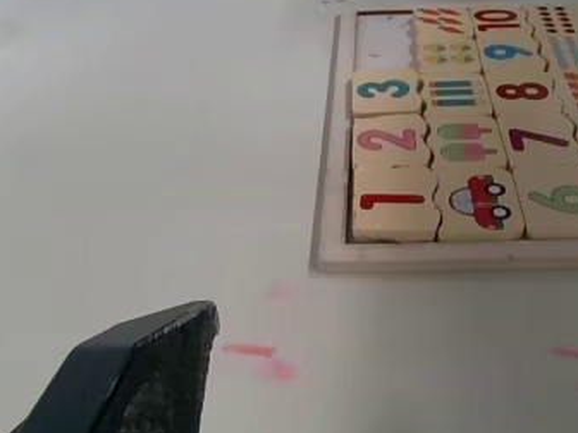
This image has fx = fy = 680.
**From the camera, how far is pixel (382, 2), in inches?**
The camera is 14.6 in from pixel (382, 2).

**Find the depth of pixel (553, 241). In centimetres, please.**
Roughly 20.3 cm from the viewpoint.

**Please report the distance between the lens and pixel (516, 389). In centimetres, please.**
About 16.5 cm from the camera.

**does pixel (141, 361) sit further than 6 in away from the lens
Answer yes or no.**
no

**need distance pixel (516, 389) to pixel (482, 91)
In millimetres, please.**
Straight line: 148 mm.

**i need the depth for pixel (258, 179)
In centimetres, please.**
Pixel (258, 179) sits about 24.8 cm away.

